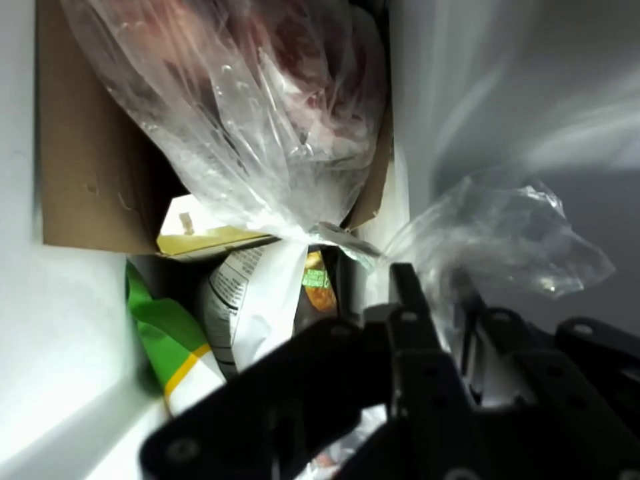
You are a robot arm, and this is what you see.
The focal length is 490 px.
am i right that point (267, 345) is further from camera than the fridge at (3, 320)
Yes or no?
Answer:
yes
Depth reading at point (632, 313)?
Answer:
208 millimetres
Pick the nearer of point (583, 315) and point (606, 99).
Answer:
point (606, 99)
